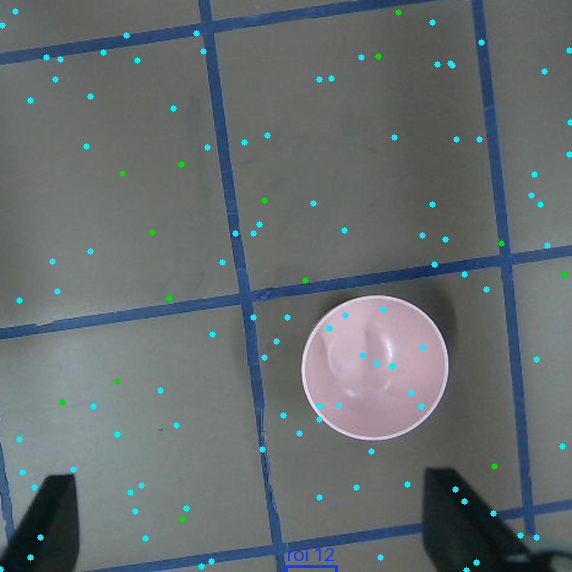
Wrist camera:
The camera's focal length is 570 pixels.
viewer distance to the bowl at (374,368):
0.513 m
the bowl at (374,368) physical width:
0.118 m
